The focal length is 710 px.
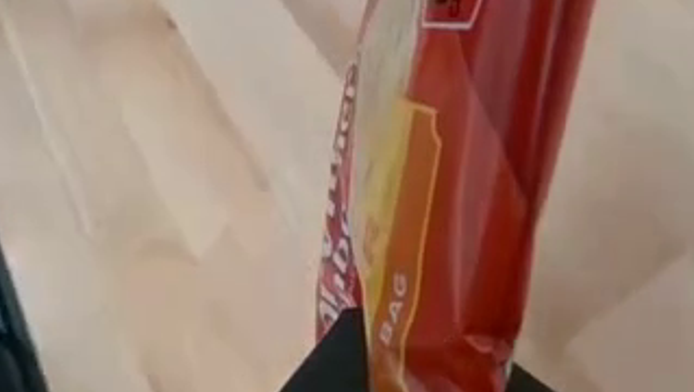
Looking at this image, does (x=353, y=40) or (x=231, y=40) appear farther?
(x=231, y=40)

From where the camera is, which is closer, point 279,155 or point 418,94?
point 418,94

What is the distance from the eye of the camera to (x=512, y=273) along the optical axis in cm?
6.5

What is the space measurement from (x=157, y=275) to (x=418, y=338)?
23.6 centimetres

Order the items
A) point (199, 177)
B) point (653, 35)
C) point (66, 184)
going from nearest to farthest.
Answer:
point (653, 35), point (199, 177), point (66, 184)

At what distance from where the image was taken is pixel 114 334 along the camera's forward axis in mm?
294

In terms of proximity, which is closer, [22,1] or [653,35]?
[653,35]

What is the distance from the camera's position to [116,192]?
0.312 m

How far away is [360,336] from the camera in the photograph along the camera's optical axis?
0.304 feet

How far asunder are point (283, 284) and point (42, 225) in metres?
0.151

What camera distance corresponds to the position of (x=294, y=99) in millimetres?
268

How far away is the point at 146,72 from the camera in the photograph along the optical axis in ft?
1.045

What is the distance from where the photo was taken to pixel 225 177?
0.915ft

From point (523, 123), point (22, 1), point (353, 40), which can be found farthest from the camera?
point (22, 1)

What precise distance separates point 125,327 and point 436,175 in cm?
25.1

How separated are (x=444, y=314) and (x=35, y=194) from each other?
0.324 metres

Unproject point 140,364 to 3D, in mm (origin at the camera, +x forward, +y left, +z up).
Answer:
(282, 84, -68)

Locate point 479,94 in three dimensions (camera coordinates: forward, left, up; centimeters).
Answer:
(6.6, -1.2, 0.9)

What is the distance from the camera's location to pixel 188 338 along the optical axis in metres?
0.271

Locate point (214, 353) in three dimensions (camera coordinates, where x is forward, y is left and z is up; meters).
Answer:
(0.262, 0.050, -0.059)

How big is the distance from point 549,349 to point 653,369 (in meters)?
0.027

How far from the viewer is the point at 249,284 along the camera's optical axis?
26.1 cm
